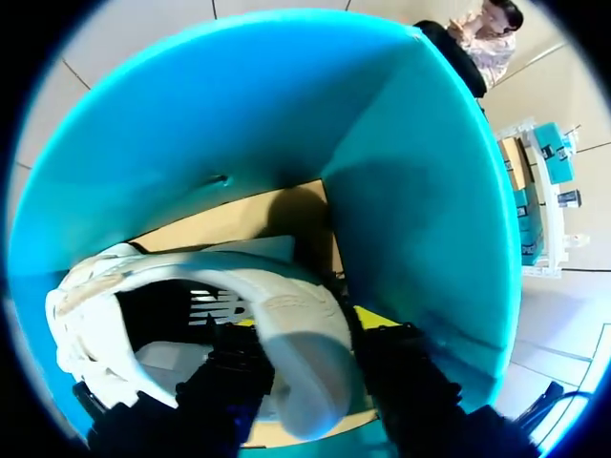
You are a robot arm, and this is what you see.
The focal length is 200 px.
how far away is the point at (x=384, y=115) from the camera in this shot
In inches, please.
2.3
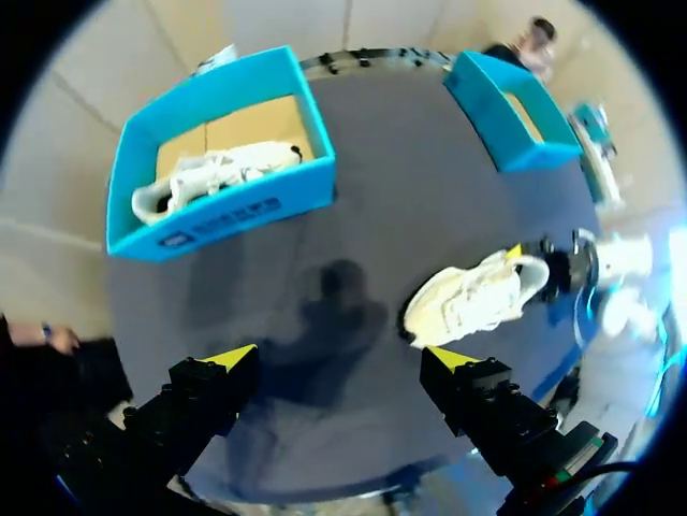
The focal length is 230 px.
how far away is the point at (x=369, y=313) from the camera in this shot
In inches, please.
14.4
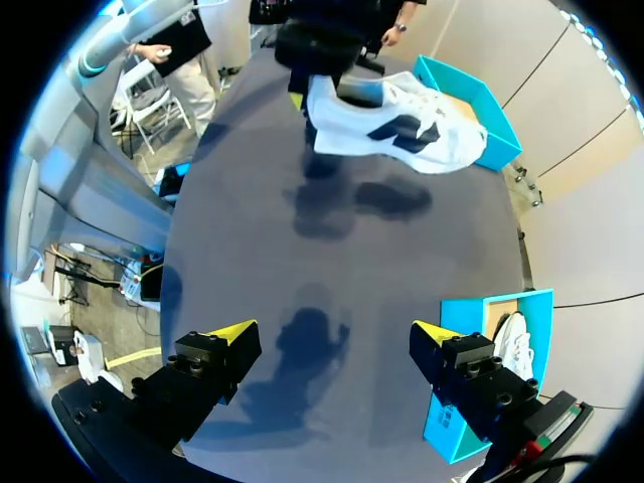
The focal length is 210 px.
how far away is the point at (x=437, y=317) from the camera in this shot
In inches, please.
16.2
